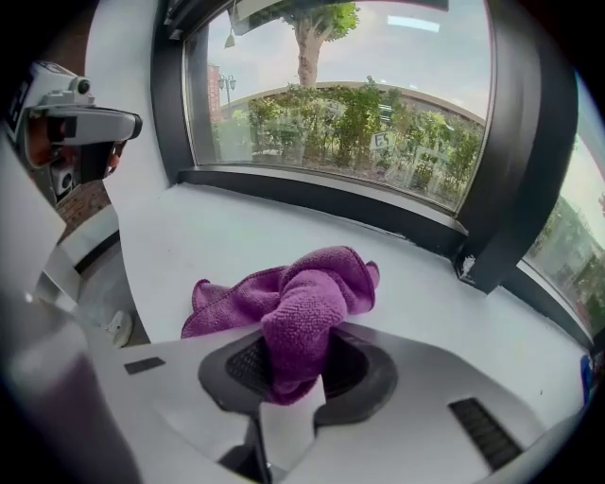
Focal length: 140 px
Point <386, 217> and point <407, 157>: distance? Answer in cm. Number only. 13.6
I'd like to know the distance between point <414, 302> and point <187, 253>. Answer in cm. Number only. 32.6
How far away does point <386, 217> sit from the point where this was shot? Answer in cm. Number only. 20.4
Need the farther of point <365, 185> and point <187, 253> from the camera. point <365, 185>
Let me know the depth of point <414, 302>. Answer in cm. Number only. 13.3
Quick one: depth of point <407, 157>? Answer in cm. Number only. 20.4
